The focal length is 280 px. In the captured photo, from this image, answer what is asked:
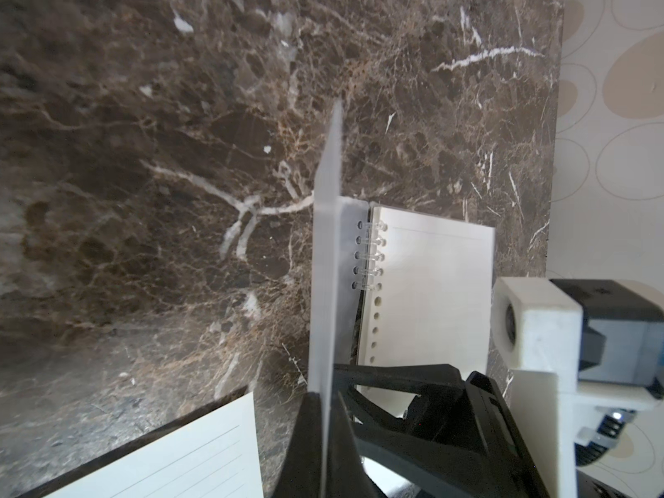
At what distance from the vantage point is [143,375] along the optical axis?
0.378 ft

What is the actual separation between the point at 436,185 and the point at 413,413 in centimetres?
17.0

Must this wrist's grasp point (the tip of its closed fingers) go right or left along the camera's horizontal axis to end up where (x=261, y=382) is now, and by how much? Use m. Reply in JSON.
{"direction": "left", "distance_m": 0.035}

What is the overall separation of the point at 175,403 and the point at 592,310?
0.561 ft

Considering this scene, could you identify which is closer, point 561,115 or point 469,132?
point 469,132

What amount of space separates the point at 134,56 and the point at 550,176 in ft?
1.797

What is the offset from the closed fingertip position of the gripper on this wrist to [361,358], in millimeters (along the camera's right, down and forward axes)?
(25, 23, 104)

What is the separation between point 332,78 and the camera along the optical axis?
6.49 inches

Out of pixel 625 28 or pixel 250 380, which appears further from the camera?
pixel 625 28

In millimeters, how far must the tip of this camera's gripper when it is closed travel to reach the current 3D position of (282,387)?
77

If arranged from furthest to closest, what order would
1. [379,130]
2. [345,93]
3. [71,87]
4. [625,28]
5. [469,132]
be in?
[625,28] → [469,132] → [379,130] → [345,93] → [71,87]

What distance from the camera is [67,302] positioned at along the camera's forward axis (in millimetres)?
97

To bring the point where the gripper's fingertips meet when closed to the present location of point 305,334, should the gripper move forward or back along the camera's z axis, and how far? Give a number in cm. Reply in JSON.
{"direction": "forward", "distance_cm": 7.5}

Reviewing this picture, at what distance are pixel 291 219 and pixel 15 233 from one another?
0.107 meters

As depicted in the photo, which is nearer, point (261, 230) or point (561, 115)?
point (261, 230)

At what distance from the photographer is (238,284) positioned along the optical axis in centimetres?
13.9

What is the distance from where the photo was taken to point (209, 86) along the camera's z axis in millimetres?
122

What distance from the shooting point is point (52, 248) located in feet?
0.306

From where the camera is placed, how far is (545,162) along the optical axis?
1.421 ft

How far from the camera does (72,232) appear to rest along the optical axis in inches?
3.80

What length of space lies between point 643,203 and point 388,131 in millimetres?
504

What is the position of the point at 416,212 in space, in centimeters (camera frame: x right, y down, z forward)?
(6.9, -2.8, 23.3)

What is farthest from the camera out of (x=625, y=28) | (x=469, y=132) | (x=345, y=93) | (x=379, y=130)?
(x=625, y=28)

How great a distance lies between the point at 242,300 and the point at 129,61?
10.5cm

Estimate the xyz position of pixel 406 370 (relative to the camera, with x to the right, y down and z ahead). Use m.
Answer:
(0.045, 0.069, 0.172)

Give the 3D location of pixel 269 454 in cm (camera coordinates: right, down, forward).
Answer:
(-3.7, 11.2, 16.1)

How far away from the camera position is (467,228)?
11.44 inches
